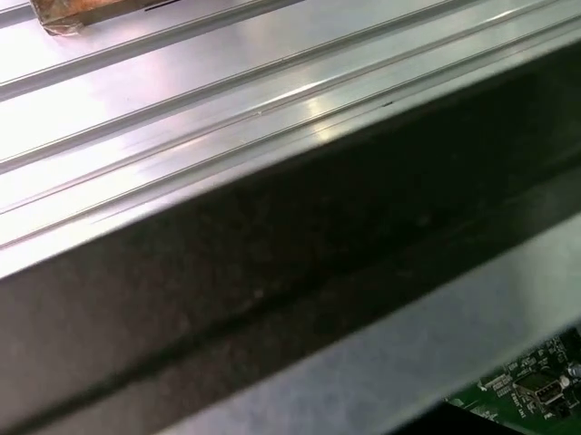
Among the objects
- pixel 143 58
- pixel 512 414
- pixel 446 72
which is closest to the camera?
pixel 512 414

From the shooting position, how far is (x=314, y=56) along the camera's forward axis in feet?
0.691

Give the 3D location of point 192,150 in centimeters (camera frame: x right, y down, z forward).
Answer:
(-5.2, -3.8, 19.4)

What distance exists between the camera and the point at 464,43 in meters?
0.224

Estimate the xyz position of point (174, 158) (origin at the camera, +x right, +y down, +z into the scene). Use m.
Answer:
(-0.061, -0.034, 0.193)

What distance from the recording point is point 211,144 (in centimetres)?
19.6

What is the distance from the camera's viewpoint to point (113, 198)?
18.6 cm

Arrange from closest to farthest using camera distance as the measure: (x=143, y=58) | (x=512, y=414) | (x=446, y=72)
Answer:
1. (x=512, y=414)
2. (x=143, y=58)
3. (x=446, y=72)

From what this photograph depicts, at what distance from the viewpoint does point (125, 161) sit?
0.189m

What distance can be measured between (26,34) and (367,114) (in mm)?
190

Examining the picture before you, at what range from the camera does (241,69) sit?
204mm

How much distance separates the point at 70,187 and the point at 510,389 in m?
0.245

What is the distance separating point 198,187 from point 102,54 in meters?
0.090

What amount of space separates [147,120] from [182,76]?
3.1 cm

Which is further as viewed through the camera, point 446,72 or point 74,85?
point 446,72

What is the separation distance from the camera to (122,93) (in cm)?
19.3

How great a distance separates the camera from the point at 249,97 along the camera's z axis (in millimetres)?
202

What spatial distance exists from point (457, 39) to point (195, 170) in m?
0.182

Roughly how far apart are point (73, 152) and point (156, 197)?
1.92 inches

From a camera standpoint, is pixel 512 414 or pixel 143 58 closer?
pixel 512 414

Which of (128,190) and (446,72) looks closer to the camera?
(128,190)

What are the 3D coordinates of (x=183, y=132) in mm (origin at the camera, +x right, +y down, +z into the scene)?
(-57, -48, 195)

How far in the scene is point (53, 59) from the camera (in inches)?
7.48
